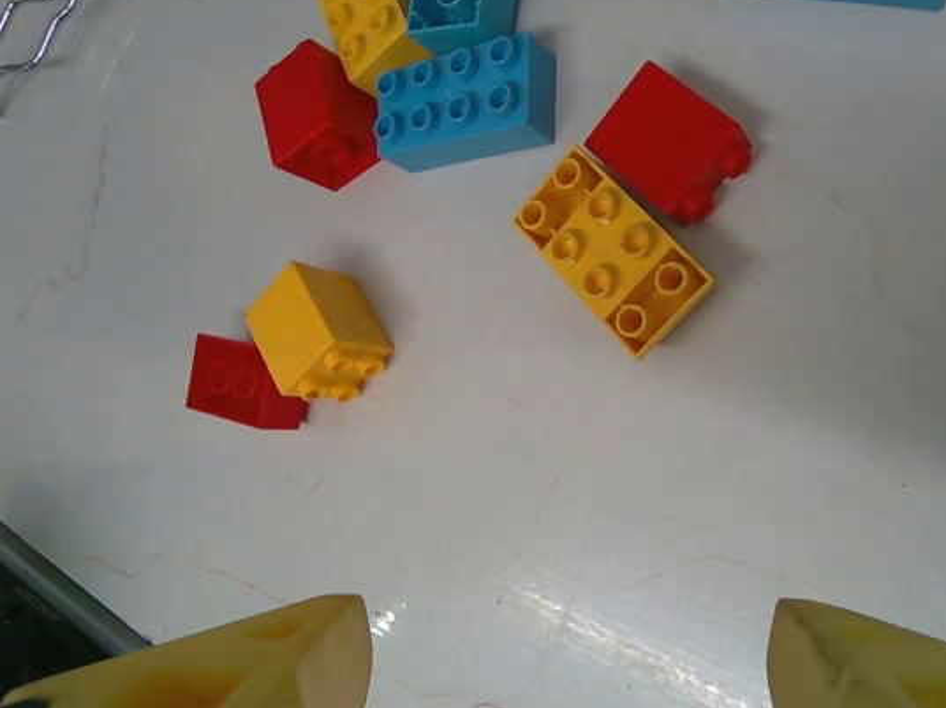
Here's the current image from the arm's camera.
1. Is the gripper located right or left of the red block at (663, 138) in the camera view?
Left.
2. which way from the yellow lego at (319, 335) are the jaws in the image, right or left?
Right.
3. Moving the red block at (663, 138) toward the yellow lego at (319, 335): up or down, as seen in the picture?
Down.
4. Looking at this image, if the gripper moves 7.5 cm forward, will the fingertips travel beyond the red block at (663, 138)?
No.
